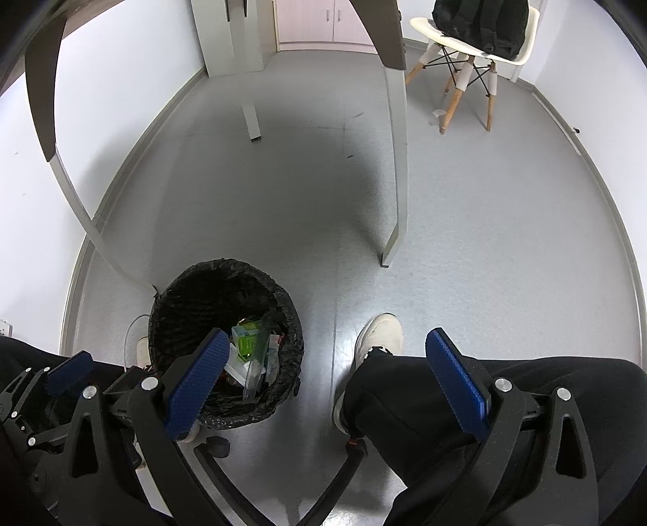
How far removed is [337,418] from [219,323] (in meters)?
0.309

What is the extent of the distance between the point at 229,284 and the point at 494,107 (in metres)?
1.706

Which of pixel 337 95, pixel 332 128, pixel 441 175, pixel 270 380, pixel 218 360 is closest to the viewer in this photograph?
pixel 218 360

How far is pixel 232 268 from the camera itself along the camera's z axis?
352mm

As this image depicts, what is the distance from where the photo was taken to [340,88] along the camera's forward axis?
3.284 ft

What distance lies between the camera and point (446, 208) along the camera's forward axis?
2.295 ft

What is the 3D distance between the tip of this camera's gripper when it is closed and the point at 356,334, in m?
0.439

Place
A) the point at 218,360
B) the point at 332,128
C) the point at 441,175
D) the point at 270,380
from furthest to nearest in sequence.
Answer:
the point at 332,128
the point at 441,175
the point at 270,380
the point at 218,360

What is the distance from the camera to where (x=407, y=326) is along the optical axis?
55.6 cm

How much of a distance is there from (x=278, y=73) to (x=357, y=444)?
1.646 metres

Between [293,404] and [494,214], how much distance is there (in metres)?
0.829

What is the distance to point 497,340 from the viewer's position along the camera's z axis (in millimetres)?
539

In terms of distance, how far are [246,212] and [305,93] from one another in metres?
0.732

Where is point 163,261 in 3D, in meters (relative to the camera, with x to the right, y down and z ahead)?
(-0.484, -0.015, 0.609)

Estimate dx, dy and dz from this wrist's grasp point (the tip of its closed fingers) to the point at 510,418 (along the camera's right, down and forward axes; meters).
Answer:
(0.052, 0.008, -0.081)

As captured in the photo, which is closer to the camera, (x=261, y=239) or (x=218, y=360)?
(x=218, y=360)

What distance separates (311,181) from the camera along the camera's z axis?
0.726m

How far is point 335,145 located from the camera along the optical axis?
80.1 cm

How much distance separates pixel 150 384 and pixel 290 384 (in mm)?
257

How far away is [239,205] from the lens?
2.250 feet

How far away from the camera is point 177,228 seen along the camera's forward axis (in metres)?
0.654

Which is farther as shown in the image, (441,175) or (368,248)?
(441,175)

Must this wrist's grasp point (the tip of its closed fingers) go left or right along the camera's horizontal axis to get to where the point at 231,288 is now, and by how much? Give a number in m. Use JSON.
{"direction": "left", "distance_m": 0.163}

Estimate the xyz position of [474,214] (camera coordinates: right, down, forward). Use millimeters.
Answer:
(465, -168, 698)

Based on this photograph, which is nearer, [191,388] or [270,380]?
[191,388]

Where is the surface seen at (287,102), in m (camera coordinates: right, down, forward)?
(-0.189, -0.727, 0.929)

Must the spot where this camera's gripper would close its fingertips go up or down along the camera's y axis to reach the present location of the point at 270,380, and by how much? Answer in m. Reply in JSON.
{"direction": "down", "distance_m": 0.186}
